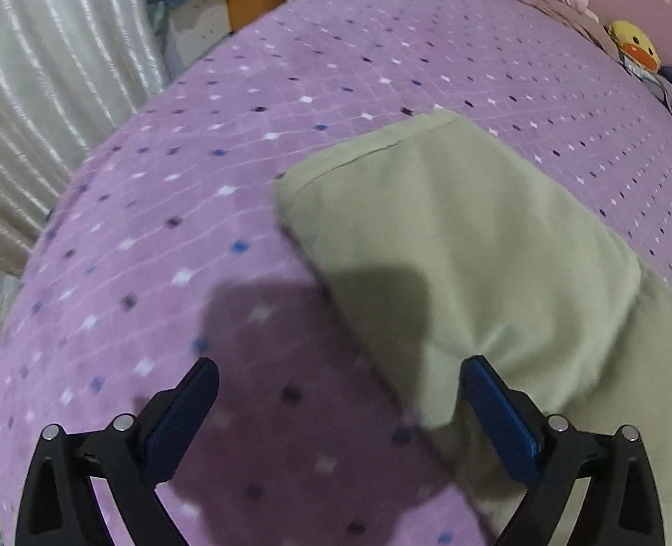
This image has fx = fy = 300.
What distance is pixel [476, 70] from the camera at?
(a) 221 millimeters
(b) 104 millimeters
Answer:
a
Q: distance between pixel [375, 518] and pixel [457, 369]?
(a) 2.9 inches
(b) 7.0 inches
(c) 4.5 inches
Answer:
a
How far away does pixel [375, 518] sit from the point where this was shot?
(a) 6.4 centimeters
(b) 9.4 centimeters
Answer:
b
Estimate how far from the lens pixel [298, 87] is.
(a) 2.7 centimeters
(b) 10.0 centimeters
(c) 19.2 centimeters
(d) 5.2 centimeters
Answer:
c
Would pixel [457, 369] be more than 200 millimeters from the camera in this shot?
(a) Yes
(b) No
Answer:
b
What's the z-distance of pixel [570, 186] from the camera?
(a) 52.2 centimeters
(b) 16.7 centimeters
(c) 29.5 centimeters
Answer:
b
